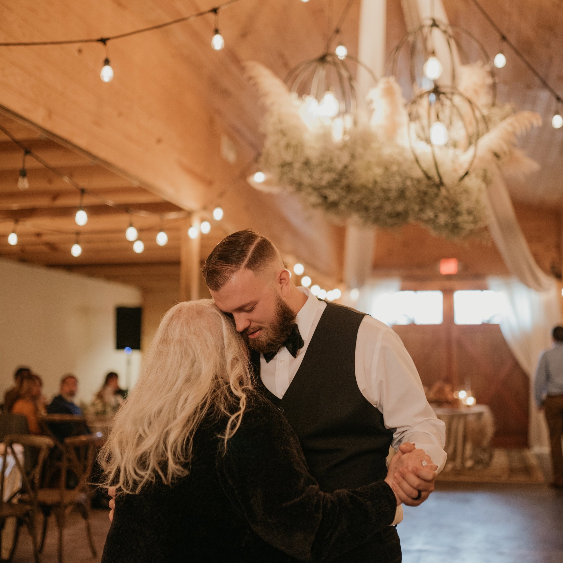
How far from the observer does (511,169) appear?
463cm

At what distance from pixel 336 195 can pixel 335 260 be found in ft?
29.3

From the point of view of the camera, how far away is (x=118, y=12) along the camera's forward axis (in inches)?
179

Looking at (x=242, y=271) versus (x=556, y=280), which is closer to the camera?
(x=242, y=271)

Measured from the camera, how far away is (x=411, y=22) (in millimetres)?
5539

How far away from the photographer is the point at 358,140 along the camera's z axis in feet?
14.9

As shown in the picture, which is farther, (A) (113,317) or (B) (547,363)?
(A) (113,317)

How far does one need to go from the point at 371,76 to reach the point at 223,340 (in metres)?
4.00

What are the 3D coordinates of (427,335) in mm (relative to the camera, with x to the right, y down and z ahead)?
(2877, 1064, 11750)

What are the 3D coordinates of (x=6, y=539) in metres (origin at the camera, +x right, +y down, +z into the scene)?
(-2.06, 1.92, 4.45)

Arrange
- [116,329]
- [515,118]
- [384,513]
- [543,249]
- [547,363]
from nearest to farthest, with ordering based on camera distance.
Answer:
1. [384,513]
2. [515,118]
3. [547,363]
4. [116,329]
5. [543,249]

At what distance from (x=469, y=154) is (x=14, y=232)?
4.61m

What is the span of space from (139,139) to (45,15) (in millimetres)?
1280

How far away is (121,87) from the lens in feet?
14.9

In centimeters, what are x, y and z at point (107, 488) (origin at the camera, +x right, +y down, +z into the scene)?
(-47, 56, 160)

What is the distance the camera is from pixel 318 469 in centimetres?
164

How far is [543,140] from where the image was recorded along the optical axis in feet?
25.3

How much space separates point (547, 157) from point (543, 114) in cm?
149

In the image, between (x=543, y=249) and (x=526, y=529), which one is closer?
(x=526, y=529)

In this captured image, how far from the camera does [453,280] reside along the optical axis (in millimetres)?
11773

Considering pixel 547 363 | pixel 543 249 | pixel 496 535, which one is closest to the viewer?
pixel 496 535

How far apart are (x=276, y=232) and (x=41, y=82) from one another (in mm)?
5667

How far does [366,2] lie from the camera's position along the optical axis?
14.9 feet
